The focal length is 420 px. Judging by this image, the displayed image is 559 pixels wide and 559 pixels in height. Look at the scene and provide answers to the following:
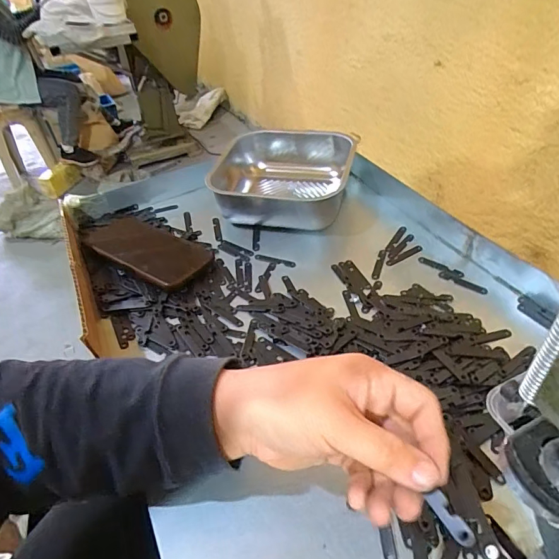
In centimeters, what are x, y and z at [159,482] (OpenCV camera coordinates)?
(-7.8, 13.2, 27.6)

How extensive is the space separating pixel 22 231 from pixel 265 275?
6.578 ft

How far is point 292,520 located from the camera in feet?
0.950

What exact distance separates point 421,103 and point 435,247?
1217mm

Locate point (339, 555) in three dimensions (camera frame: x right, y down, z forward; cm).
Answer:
(3.8, 17.7, 27.2)

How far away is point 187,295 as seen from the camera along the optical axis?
46.0 centimetres

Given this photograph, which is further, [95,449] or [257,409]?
[95,449]

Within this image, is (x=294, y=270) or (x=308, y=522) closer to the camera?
(x=308, y=522)

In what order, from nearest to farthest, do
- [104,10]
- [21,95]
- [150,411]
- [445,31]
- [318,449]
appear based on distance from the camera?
[318,449] < [150,411] < [445,31] < [104,10] < [21,95]

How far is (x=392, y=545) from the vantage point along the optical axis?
0.271m

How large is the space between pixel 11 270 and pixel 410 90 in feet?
6.060

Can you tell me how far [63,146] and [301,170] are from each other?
2.277 metres

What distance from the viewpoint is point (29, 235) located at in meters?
2.051

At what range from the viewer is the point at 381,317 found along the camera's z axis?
0.424 m

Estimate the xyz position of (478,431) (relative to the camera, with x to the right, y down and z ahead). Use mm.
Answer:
(152, 116, 323)

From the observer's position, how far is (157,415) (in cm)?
26.0

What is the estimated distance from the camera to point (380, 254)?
0.500 meters

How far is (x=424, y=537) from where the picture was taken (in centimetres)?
27.2

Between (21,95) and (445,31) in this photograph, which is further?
(21,95)

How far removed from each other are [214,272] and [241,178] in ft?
0.705

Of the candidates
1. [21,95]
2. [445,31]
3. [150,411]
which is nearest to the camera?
[150,411]

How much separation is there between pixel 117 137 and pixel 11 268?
3.446ft

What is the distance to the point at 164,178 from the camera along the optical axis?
63.5cm
